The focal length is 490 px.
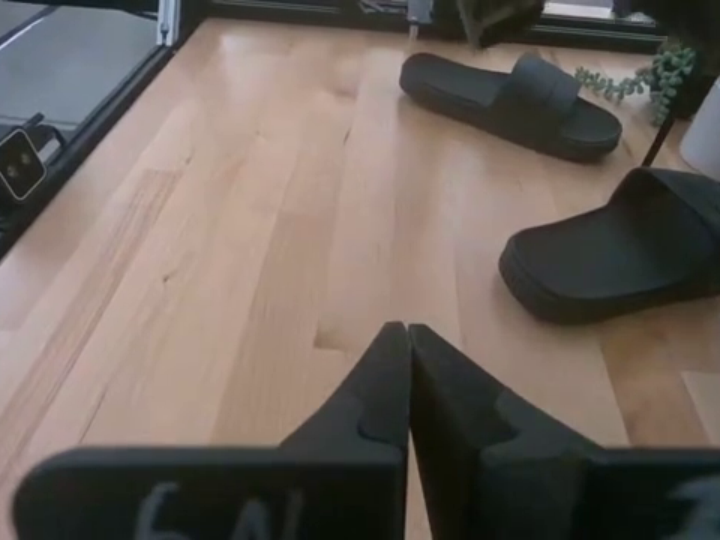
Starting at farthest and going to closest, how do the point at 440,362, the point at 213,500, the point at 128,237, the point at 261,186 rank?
1. the point at 261,186
2. the point at 128,237
3. the point at 440,362
4. the point at 213,500

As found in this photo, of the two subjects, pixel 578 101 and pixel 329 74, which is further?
pixel 329 74

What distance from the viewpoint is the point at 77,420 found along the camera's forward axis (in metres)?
0.27

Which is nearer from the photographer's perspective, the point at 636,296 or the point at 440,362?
the point at 440,362

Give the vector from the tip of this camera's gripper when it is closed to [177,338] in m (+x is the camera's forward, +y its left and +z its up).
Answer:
(0.200, 0.128, -0.025)

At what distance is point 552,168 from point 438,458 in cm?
44.0

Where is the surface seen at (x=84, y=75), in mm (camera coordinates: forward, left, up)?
(2324, 1318, 931)

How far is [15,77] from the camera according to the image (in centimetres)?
228.8

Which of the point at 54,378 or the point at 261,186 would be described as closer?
the point at 54,378

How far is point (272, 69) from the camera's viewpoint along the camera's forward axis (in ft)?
1.91

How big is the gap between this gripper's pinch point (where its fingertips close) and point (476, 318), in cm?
23.2

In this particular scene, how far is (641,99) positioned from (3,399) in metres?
0.67

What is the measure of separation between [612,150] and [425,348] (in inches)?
18.05

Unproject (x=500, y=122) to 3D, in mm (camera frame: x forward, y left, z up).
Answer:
(486, -142, 149)

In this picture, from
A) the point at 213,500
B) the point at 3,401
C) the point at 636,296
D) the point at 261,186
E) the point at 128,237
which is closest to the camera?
the point at 213,500

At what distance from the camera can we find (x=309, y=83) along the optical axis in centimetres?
56.2

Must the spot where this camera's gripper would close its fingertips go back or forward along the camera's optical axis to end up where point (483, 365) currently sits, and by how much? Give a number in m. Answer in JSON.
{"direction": "forward", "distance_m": 0.196}

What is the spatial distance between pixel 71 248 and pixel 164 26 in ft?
1.29

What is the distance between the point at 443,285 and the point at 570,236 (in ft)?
0.33

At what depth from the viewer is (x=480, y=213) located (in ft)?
1.34

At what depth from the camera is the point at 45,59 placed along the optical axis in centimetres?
243.6

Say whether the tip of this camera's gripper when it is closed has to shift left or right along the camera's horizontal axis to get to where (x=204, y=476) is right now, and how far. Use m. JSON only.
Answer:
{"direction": "left", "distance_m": 0.023}

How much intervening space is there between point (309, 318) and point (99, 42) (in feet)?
9.55

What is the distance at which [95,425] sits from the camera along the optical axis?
0.27m

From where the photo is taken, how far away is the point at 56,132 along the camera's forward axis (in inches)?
16.96

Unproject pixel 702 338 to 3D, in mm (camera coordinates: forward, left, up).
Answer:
(327, -236, -47)

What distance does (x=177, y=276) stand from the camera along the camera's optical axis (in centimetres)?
34.5
